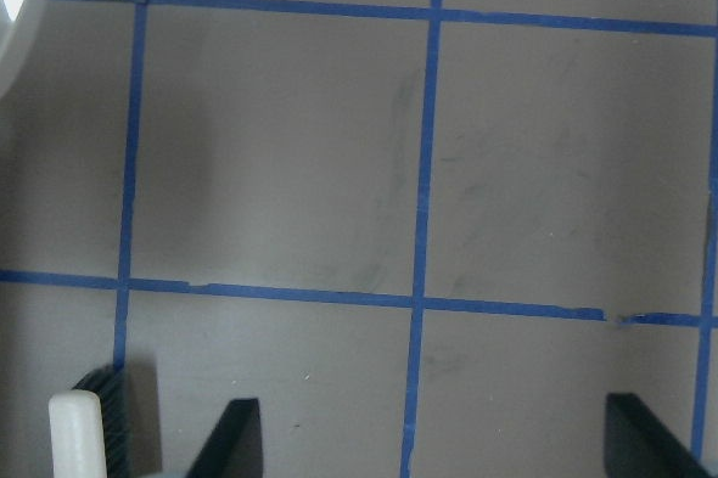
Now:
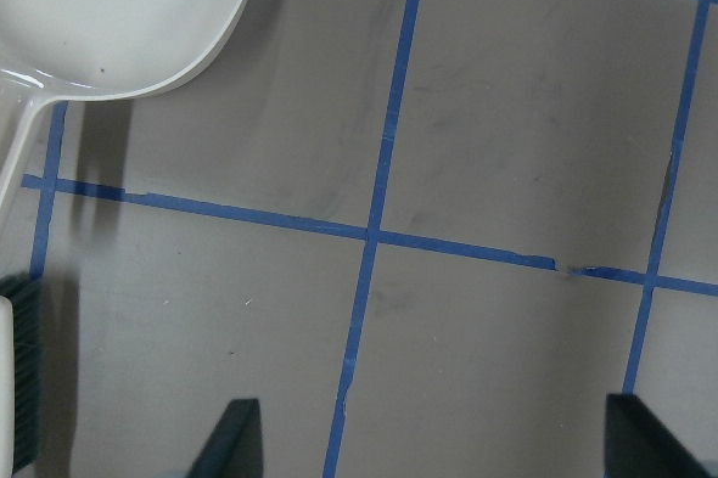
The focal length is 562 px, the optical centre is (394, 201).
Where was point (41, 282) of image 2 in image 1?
[124, 373]
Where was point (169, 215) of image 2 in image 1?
[230, 302]
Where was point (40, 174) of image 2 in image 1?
[115, 276]
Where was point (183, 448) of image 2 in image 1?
out of view
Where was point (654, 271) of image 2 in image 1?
[708, 313]
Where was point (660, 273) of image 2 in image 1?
[715, 313]
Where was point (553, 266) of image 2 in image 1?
[601, 317]
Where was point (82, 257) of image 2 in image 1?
[156, 347]
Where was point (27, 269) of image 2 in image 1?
[110, 362]
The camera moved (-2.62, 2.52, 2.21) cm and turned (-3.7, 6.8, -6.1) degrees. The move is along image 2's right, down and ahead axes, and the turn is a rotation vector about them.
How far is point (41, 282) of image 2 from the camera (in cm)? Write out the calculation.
Match in image 1: (124, 373)
Lens distortion: small
Without the rotation = (124, 373) rotated by (3.7, -6.8, 6.1) degrees = (26, 310)
Disparity in y = 310 - 282 = 28 px
Pixels from centre = 310 - 201 = 109 px
Depth = (focal length · move down - pixels from centre · move ahead) / disparity = (562 · 2.52 - 109 · 2.21) / 28 = (1416.24 - 240.89) / 28 = 1175.35 / 28 = 42.0 cm
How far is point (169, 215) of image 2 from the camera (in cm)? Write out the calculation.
Match in image 1: (230, 302)
Lens distortion: small
Without the rotation = (230, 302) rotated by (3.7, -6.8, 6.1) degrees = (148, 246)
Disparity in y = 246 - 215 = 31 px
Pixels from centre = 246 - 201 = 45 px
Depth = (focal length · move down - pixels from centre · move ahead) / disparity = (562 · 2.52 - 45 · 2.21) / 31 = (1416.24 - 99.45) / 31 = 1316.79 / 31 = 42.5 cm
